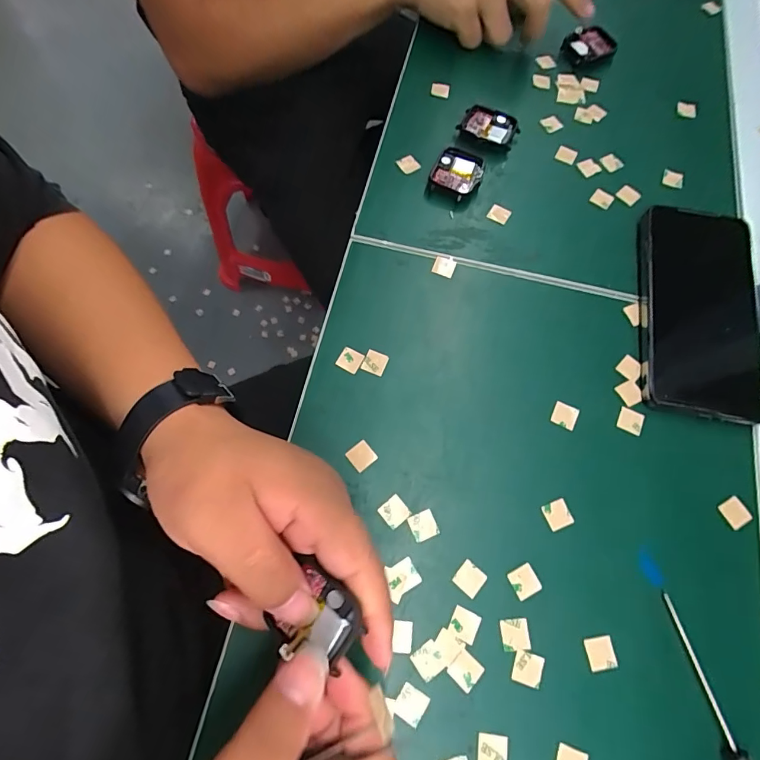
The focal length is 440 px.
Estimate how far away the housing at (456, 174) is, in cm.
35.7
